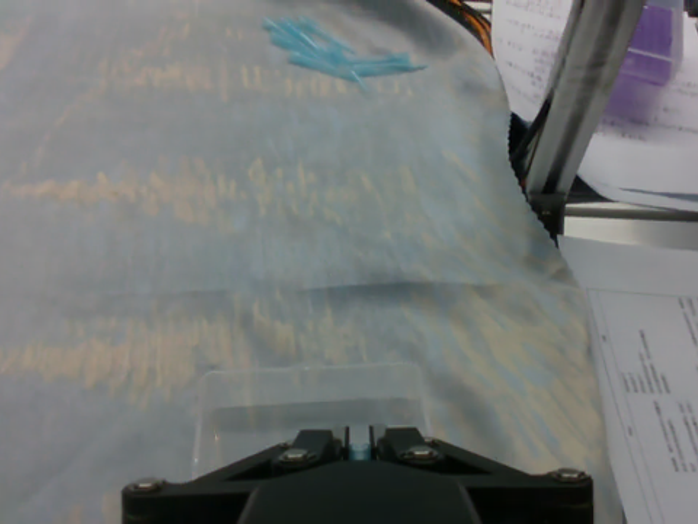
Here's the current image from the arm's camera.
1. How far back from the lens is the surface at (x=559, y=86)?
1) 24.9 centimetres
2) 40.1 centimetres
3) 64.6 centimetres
2
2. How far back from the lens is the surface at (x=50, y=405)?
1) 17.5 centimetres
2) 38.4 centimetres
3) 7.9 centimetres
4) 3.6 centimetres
2
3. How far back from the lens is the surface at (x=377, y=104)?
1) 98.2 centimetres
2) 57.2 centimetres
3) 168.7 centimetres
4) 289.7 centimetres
2
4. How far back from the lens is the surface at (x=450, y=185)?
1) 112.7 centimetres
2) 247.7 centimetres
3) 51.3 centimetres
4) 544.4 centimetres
3
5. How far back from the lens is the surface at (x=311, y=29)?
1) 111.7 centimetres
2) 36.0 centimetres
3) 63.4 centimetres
3
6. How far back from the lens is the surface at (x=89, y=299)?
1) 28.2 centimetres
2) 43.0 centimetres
2
